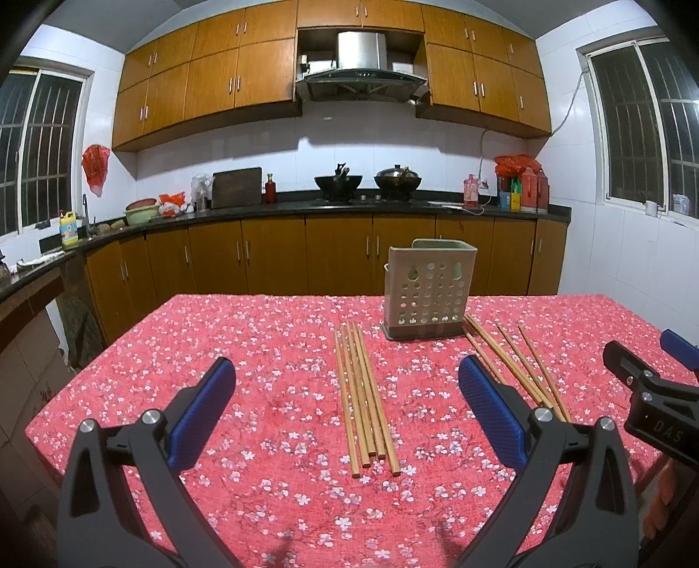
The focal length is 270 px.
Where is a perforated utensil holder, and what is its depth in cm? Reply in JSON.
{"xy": [428, 277], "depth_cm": 37.1}
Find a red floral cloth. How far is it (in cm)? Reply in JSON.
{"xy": [270, 482], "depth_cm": 17.5}
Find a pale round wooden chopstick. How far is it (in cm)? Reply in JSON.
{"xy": [340, 371], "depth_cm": 32.7}
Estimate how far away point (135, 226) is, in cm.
141.9
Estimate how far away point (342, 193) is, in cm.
162.4
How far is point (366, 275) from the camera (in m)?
1.58
